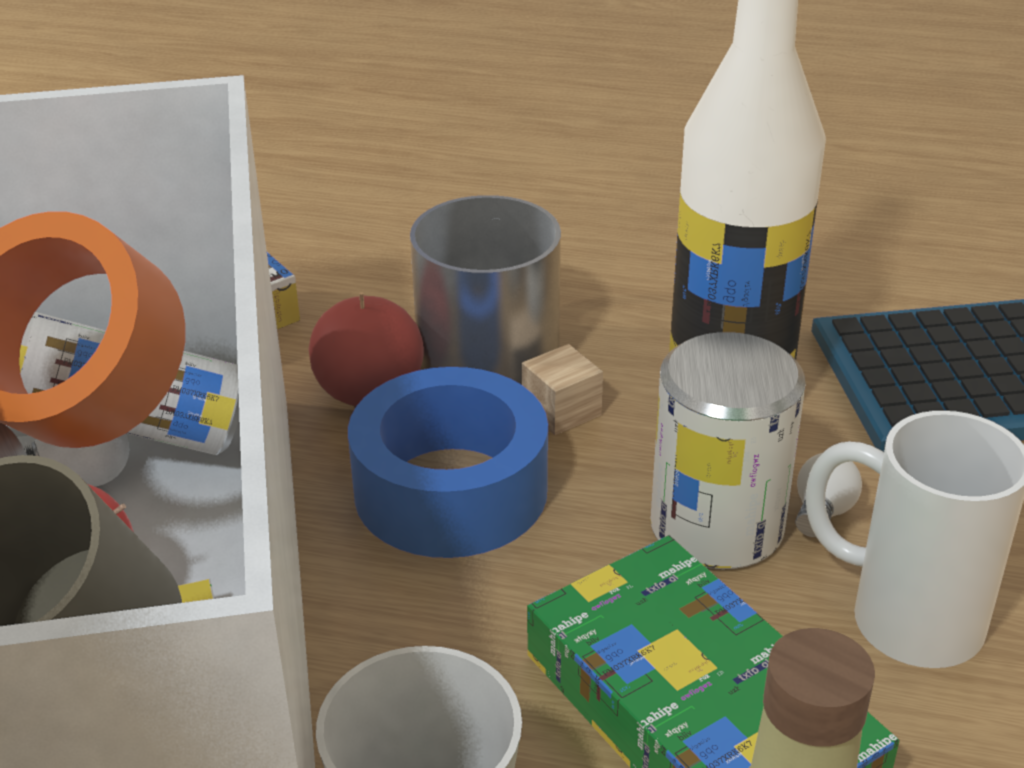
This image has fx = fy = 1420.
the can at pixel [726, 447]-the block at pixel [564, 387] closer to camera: the can
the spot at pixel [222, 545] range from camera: 78.3 cm
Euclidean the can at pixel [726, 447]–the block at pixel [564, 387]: 15.4 cm
